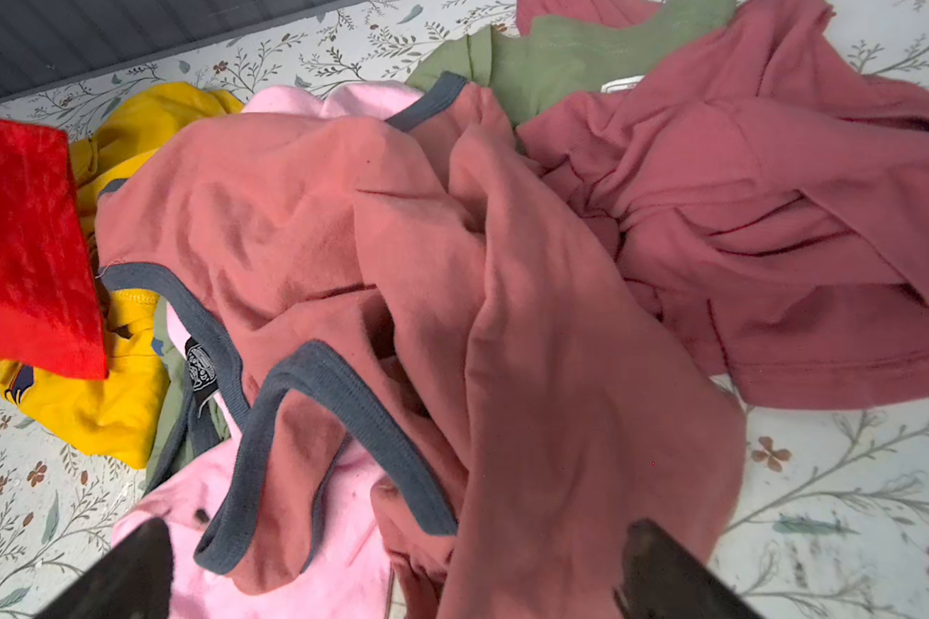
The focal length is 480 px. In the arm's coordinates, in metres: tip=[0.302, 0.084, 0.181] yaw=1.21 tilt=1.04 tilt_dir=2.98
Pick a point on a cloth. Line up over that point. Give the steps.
Cloth: pixel (369, 261)
Where the gripper would land: (466, 558)
Error right in the image: about -0.032 m
Error up in the image: about 0.105 m
Image right, in the arm's axes = (cos(yaw), sin(yaw)) = (cos(1.21), sin(1.21)) = (0.353, 0.936)
Image up, in the arm's axes = (-sin(yaw), cos(yaw)) = (-0.936, 0.353)
Move = error right * image right + error up * image up = -0.032 * (0.353, 0.936) + 0.105 * (-0.936, 0.353) = (-0.110, 0.007) m
Target = tip + move = (0.302, 0.084) + (-0.110, 0.007) = (0.192, 0.091) m
Length of the move = sqrt((-0.110)^2 + 0.007^2) = 0.110 m
Lined up to begin with (within 0.02 m)? 0.110 >= 0.02, so no
